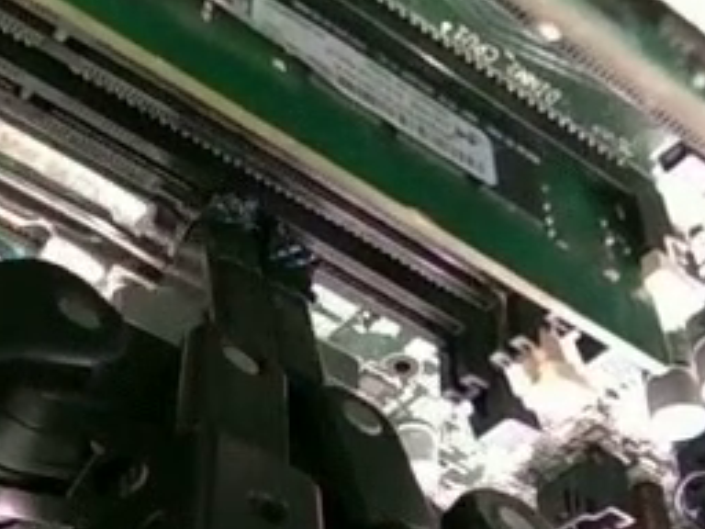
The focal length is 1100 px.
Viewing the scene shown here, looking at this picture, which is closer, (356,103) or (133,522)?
(133,522)

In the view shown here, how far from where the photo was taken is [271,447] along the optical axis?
0.102 metres

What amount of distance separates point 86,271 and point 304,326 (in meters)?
0.039

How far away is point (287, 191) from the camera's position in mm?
147

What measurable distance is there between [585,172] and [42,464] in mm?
77

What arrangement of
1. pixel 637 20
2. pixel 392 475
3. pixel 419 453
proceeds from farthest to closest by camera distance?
pixel 419 453
pixel 392 475
pixel 637 20

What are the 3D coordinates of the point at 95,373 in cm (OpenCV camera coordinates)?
(-2.5, 1.1, 10.6)

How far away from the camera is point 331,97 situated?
0.115m

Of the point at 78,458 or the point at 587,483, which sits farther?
the point at 587,483

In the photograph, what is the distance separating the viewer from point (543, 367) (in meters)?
0.152

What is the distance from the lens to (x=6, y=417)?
101 millimetres

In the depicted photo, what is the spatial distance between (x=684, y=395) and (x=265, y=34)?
0.090 m

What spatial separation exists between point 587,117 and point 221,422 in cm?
6.7

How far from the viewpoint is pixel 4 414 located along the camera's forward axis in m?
0.101

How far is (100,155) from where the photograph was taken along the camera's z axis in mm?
147

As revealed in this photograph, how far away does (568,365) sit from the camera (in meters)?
0.152

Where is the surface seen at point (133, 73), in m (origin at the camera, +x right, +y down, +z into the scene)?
(-0.027, -0.024, 0.134)

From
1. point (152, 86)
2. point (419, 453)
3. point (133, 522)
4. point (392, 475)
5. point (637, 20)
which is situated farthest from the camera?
point (419, 453)

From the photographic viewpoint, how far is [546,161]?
0.457 feet

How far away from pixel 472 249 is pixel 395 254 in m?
0.046

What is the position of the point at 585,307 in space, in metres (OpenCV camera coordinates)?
(0.024, 0.005, 0.123)

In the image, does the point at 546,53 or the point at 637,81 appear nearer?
the point at 637,81

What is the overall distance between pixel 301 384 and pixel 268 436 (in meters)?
0.020
